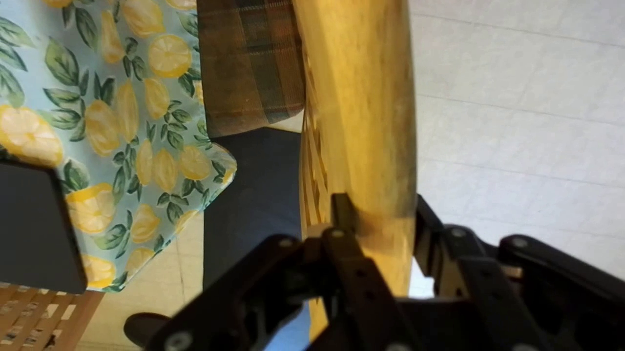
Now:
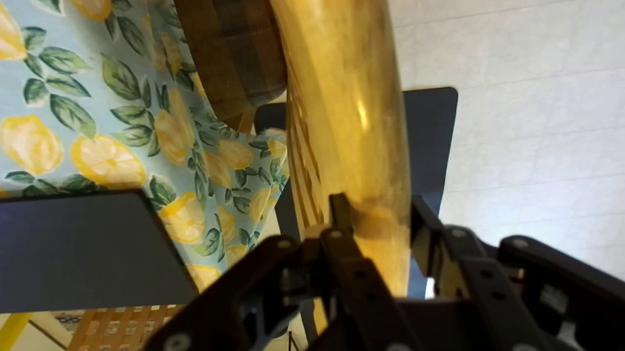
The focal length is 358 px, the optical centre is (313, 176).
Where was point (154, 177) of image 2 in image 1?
[70, 161]
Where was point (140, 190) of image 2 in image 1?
[52, 170]
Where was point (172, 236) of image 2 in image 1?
[74, 222]
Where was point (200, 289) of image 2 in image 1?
[90, 281]
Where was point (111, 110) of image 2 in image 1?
[44, 89]
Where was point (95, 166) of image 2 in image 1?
[13, 135]
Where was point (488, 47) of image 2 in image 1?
[432, 125]
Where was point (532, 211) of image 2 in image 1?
hidden
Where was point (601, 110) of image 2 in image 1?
[513, 205]
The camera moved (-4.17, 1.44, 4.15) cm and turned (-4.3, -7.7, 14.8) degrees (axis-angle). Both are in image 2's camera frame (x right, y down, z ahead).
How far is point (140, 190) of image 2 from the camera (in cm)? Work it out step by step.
Same point in image 1: (52, 170)
Lens distortion: small
Without the rotation = (52, 170) rotated by (4.3, 7.7, -14.8) degrees = (123, 200)
Disparity in x = 123 − 140 = -17 px
Pixels from centre = 123 − 313 = -190 px
Depth = (focal length × move right − pixels from centre × move ahead) ÷ disparity = (358 × (-4.17) − (-190) × 4.15) ÷ (-17) = (-1492.86 − (-788.5)) ÷ (-17) = -704.36 ÷ (-17) = 41.4 cm
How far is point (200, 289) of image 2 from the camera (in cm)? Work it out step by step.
Same point in image 1: (90, 281)
Lens distortion: small
Without the rotation = (90, 281) rotated by (4.3, 7.7, -14.8) degrees = (183, 290)
Disparity in x = 183 − 200 = -17 px
Pixels from centre = 183 − 313 = -130 px
Depth = (focal length × move right − pixels from centre × move ahead) ÷ disparity = (358 × (-4.17) − (-130) × 4.15) ÷ (-17) = (-1492.86 − (-539.5)) ÷ (-17) = -953.36 ÷ (-17) = 56.1 cm
